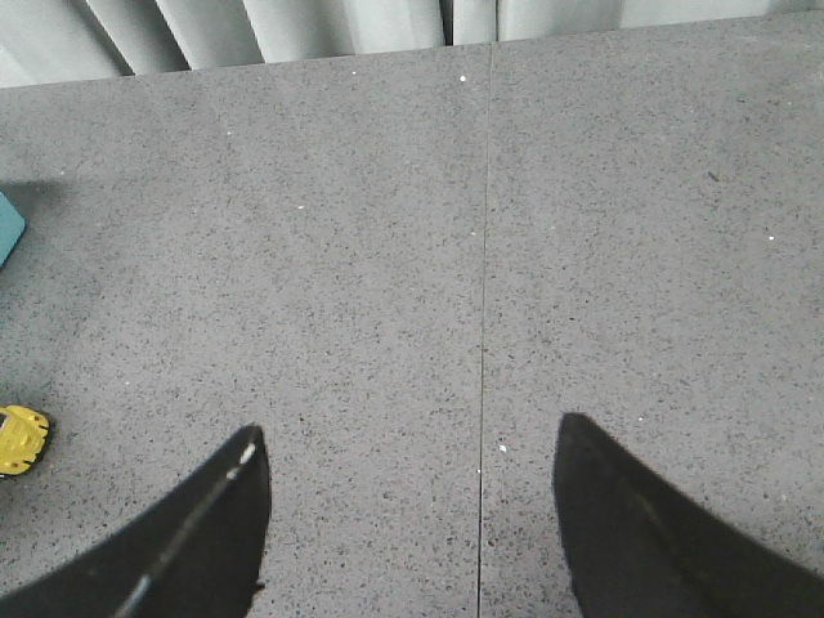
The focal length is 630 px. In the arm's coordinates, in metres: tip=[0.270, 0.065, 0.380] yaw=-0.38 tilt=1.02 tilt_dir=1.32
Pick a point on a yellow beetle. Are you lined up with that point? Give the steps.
Yellow beetle: at (23, 428)
Where the gripper would land if it went straight down: below the image
Gap right in the image ≈ -0.315 m
Gap up in the image ≈ 0.144 m
Image right, in the arm's axes = (cos(yaw), sin(yaw)) = (cos(-0.38), sin(-0.38)) = (0.929, -0.371)
Image up, in the arm's axes = (-sin(yaw), cos(yaw)) = (0.371, 0.929)
Move = gap right × image right + gap up × image up = -0.315 × (0.929, -0.371) + 0.144 × (0.371, 0.929) = (-0.239, 0.251) m
Target = tip + move = (0.270, 0.065) + (-0.239, 0.251) = (0.031, 0.316) m
Length of the move = √((-0.239)² + 0.251²) = 0.347 m
Lined up (within 0.02 m)? 0.347 ≥ 0.02, so no
